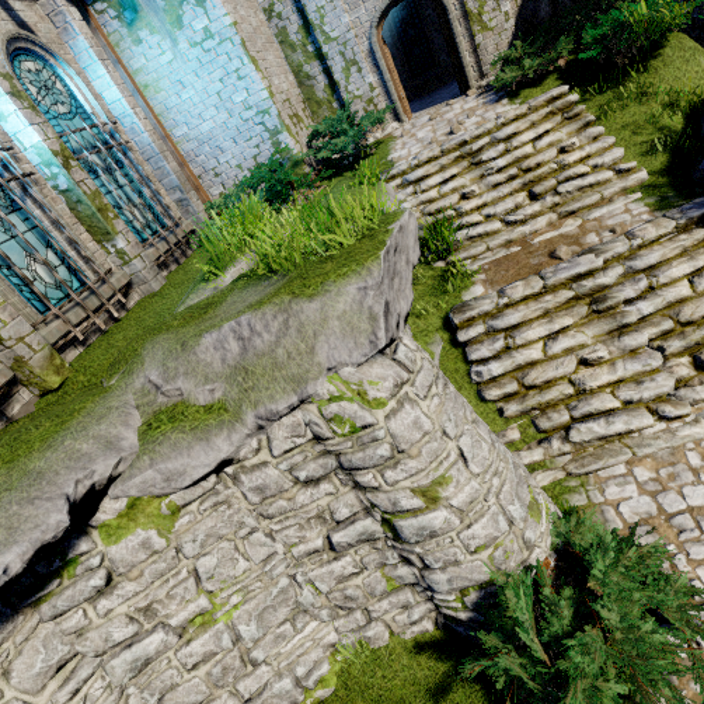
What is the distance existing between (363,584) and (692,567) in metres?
3.67

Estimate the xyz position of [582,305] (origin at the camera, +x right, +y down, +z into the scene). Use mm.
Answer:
(3734, -760, 6982)

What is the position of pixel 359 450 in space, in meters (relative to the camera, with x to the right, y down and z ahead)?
(0.09, 0.96, 4.37)

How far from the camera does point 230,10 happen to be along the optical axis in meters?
9.97

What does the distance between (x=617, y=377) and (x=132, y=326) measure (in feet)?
24.8

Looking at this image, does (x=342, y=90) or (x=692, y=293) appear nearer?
(x=692, y=293)

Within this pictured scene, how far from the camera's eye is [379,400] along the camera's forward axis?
167 inches

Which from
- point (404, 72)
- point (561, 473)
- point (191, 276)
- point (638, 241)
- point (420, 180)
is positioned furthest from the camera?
point (404, 72)

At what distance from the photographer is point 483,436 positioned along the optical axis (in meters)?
4.86

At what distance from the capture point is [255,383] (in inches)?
179

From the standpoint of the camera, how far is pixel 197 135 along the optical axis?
1127cm

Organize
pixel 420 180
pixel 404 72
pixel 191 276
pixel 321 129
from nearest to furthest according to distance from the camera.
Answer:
pixel 191 276 < pixel 420 180 < pixel 321 129 < pixel 404 72

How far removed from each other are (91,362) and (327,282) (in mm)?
4240

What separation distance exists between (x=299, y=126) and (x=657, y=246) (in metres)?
9.08

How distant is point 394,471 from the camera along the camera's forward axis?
14.4 ft

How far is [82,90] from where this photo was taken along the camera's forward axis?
9448 millimetres

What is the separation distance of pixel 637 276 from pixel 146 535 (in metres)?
7.59

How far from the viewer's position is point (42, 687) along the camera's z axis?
4.27 meters

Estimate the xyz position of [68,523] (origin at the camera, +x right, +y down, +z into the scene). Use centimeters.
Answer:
(-227, 138, 379)

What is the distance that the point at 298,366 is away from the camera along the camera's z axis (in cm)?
441

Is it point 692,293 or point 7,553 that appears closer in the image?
point 7,553

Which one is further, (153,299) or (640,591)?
(153,299)

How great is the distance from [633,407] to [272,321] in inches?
205
